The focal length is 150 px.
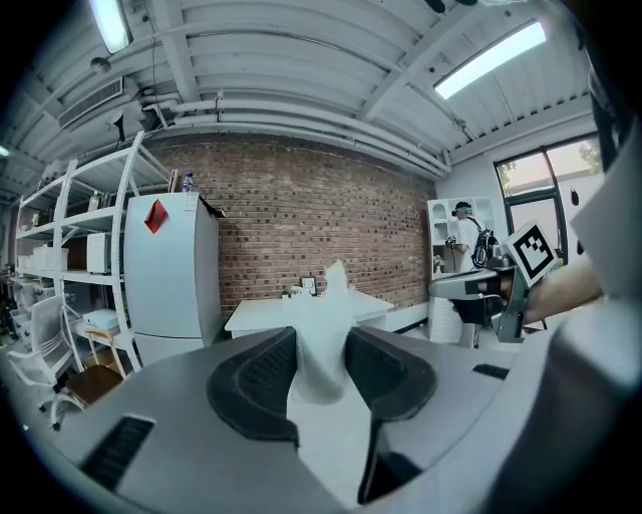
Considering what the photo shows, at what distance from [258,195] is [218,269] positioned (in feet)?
2.647

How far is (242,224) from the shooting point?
1336 mm

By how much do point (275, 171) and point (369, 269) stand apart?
157.1 cm

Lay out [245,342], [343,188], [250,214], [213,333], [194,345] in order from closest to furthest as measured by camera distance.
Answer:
[245,342] → [194,345] → [213,333] → [250,214] → [343,188]

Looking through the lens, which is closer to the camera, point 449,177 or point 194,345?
point 194,345

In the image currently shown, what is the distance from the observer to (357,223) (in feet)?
5.819

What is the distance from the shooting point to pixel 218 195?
125.2 centimetres

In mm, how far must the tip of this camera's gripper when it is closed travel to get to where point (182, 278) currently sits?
961

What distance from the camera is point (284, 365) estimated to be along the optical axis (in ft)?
0.274

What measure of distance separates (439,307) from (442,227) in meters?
1.152

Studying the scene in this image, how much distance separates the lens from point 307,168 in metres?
1.569

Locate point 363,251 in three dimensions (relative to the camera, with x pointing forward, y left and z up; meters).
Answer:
(1.798, -0.514, 0.061)

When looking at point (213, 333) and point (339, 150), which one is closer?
point (213, 333)

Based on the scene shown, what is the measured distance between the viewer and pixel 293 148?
1517mm

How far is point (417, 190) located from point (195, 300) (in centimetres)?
317.7

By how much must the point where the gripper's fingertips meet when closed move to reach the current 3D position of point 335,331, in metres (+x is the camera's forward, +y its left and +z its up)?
(-0.014, -0.002, 0.002)

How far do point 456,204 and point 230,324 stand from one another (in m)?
2.929

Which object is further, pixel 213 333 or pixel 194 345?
pixel 213 333

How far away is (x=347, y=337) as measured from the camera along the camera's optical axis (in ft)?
0.309

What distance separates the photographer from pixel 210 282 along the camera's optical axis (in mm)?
973

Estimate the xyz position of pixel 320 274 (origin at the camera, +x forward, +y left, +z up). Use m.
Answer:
(1.600, 0.009, -0.193)

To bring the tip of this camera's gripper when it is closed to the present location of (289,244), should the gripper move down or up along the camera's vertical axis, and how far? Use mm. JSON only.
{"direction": "up", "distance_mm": 174}

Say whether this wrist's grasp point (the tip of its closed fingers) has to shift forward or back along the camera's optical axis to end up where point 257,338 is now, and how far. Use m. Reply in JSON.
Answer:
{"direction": "back", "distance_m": 0.033}

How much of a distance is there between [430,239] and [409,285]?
2.495 feet

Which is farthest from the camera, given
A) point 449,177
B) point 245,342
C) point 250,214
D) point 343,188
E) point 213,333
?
point 449,177

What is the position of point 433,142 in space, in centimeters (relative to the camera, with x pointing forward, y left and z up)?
(188.4, -194.6, 198.4)

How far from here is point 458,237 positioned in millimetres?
1677
